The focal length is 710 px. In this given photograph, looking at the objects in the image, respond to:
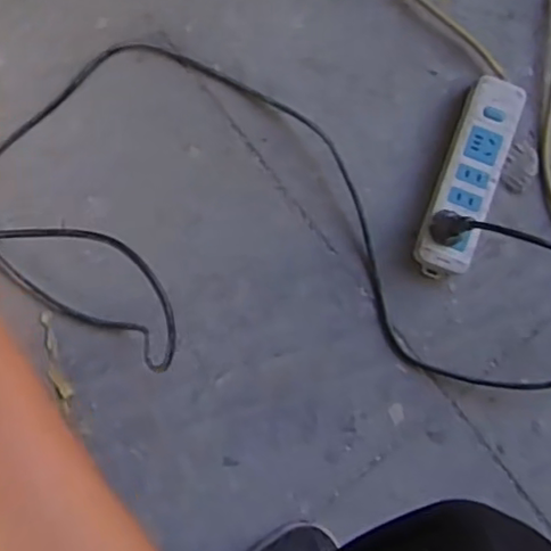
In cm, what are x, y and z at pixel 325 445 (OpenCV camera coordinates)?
(4.8, 16.4, 72.2)

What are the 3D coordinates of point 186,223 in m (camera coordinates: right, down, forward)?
(-0.088, -0.052, 0.701)

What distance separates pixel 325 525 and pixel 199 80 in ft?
1.50

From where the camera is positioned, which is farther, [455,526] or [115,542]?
[115,542]

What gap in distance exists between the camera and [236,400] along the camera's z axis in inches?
27.99

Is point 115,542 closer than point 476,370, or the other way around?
point 115,542

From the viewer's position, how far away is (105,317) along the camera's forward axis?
700 millimetres

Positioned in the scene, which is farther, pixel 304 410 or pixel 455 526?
pixel 304 410

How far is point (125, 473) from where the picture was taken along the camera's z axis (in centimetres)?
70.1

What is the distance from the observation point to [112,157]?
0.70 meters

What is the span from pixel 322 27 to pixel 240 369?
0.36 metres

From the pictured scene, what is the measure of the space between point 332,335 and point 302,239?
9.9 centimetres

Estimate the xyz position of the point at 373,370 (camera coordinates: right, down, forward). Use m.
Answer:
(0.098, 0.092, 0.727)

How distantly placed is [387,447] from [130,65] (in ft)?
1.51

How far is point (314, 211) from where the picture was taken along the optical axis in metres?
0.72

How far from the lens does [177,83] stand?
710 millimetres

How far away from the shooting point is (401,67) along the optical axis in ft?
2.41

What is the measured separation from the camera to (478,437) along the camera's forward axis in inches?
29.27

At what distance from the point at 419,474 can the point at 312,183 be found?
0.31 meters

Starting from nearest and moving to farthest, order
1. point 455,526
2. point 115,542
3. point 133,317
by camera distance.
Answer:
point 455,526
point 115,542
point 133,317

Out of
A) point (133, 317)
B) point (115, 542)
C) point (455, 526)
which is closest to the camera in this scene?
point (455, 526)

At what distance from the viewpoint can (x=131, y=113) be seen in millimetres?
704

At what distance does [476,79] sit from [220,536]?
1.716 ft
